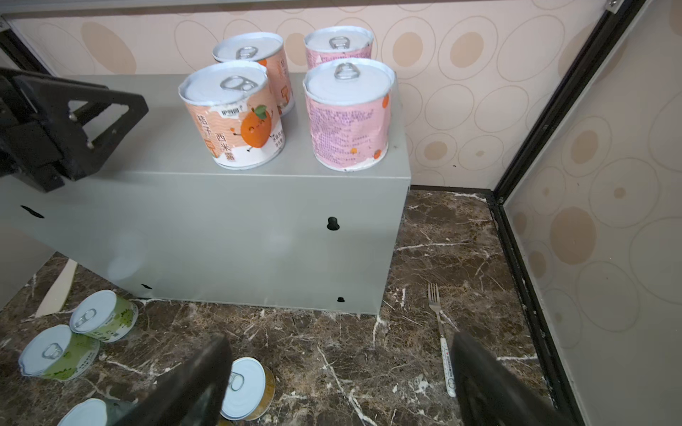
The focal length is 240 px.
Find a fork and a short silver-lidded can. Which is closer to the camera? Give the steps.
Fork: at (434, 296), depth: about 49.2 cm
Short silver-lidded can: at (332, 43), depth: about 24.4 cm
Compare the depths: 24.4 < 49.2
Answer: short silver-lidded can
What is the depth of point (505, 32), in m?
0.432
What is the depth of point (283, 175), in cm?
22.0
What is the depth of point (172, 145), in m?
0.256
